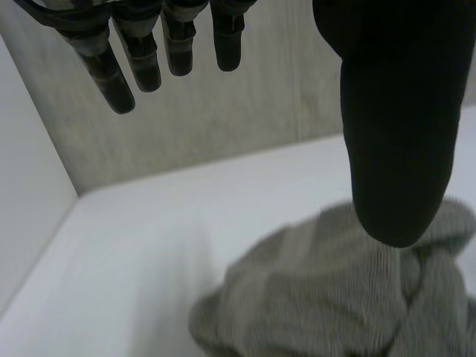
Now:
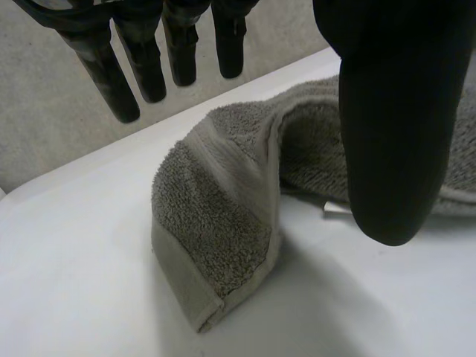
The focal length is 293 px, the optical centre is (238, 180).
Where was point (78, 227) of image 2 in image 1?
[146, 261]
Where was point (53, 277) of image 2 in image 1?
[127, 304]
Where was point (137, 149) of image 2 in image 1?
[195, 191]
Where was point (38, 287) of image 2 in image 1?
[116, 310]
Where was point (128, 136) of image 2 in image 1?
[187, 170]
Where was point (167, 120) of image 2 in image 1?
[223, 164]
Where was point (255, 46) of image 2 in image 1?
[313, 114]
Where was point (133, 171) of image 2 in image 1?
[192, 216]
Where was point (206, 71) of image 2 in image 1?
[265, 127]
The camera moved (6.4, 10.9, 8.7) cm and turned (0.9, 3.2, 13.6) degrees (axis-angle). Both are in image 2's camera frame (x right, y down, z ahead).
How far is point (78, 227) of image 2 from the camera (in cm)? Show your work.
Match in image 1: (146, 261)
Lens distortion: small
Without the rotation = (146, 261) rotated by (-0.9, -3.2, -13.6) degrees = (150, 289)
Disparity in x = 150 - 78 = 72 px
Pixels from centre = 150 - 238 = -88 px
Depth = (focal length × move right - pixels from centre × move ahead) / disparity = (293 × 6.4 - (-88) × 8.7) / 72 = (1875.2 - (-765.6)) / 72 = 2640.8 / 72 = 36.7 cm
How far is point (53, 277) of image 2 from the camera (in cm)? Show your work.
Match in image 1: (127, 304)
Lens distortion: small
Without the rotation = (127, 304) rotated by (-0.9, -3.2, -13.6) degrees = (141, 337)
Disparity in x = 141 - 53 = 88 px
Pixels from centre = 141 - 238 = -97 px
Depth = (focal length × move right - pixels from centre × move ahead) / disparity = (293 × 6.4 - (-97) × 8.7) / 88 = (1875.2 - (-843.9)) / 88 = 2719.1 / 88 = 30.9 cm
